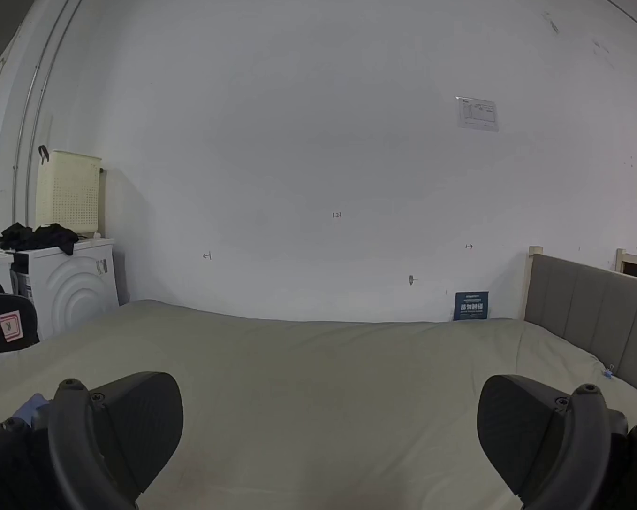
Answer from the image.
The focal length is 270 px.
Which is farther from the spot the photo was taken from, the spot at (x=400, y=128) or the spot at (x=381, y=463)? the spot at (x=400, y=128)
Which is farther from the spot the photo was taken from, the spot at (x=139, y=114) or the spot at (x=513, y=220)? the spot at (x=139, y=114)
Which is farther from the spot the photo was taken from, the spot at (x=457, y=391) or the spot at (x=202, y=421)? the spot at (x=457, y=391)
